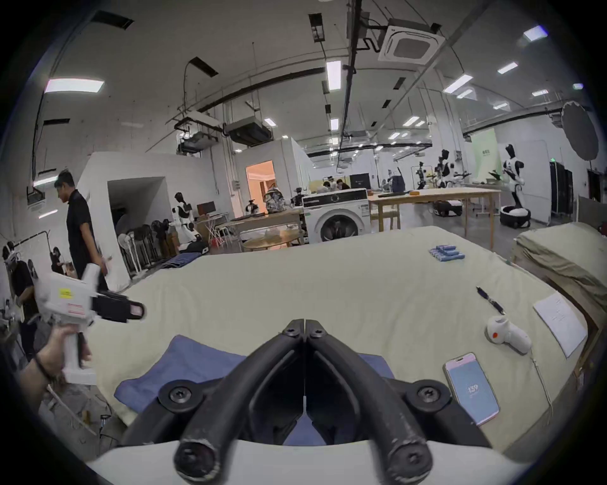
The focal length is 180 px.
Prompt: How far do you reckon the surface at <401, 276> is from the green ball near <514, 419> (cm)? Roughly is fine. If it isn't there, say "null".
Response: null

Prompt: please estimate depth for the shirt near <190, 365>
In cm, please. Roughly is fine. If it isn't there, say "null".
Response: Its depth is about 32 cm.

